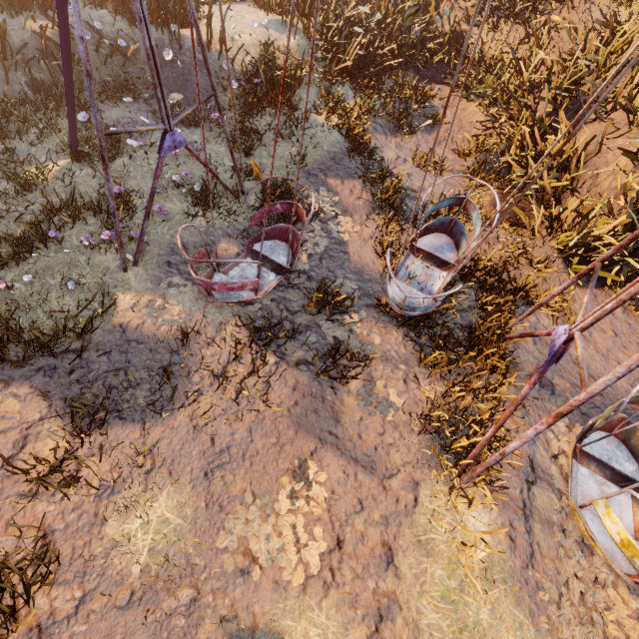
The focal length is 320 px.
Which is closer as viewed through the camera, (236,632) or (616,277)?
(236,632)

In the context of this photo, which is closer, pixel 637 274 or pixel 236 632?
pixel 236 632

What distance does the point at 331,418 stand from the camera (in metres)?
4.58

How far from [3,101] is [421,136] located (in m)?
11.4

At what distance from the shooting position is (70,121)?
605 cm

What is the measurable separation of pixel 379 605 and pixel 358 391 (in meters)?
2.50

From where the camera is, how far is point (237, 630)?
320 centimetres

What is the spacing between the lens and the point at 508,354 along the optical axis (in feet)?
18.0

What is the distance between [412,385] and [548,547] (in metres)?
2.46

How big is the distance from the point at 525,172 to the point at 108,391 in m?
9.75

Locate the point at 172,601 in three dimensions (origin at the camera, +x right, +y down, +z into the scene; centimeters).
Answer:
(-151, 288, 327)

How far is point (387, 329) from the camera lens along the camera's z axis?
573cm

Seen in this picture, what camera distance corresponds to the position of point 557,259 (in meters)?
6.84

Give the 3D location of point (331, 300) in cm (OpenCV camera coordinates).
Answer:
(23, -36, 586)

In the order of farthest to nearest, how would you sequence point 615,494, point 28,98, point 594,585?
1. point 28,98
2. point 594,585
3. point 615,494

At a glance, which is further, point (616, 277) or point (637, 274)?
point (637, 274)

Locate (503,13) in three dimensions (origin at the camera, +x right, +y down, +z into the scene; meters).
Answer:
(6.34, -10.54, 11.00)

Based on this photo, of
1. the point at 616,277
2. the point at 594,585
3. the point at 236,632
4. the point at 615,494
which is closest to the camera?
the point at 236,632

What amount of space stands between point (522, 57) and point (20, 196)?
44.2 feet

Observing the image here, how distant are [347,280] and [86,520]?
5111 mm

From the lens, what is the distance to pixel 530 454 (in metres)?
4.56

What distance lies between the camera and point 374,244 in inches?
276

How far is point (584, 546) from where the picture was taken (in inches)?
164
